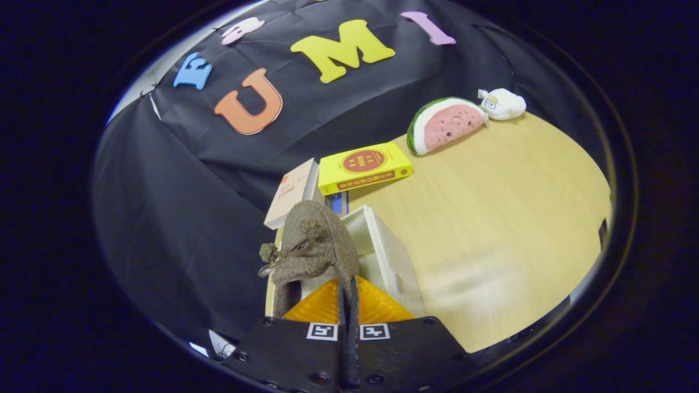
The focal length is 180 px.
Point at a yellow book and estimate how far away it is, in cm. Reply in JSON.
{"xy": [374, 164], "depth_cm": 49.4}
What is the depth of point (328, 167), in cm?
53.1
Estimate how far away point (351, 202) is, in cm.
52.6
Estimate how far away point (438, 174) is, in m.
0.433
